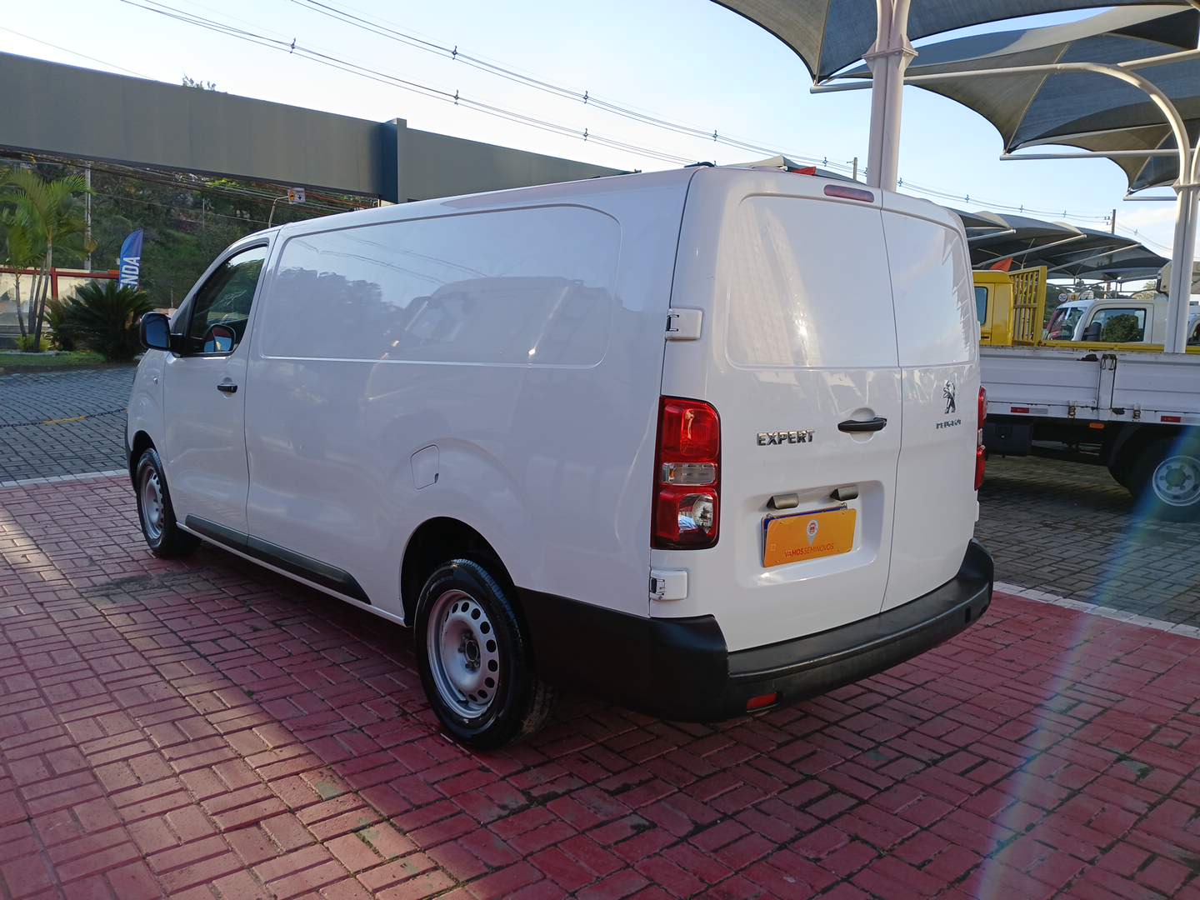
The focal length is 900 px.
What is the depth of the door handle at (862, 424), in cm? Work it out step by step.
Endpoints: (838, 429), (886, 422)
Physical size ≈ 14.7 cm
Size in pixels = √((886 - 838)² + (429 - 422)²) = 49 px
Depth = focal length · physical size / size in pixels = 900 · 14.7 / 49 = 270.0 cm
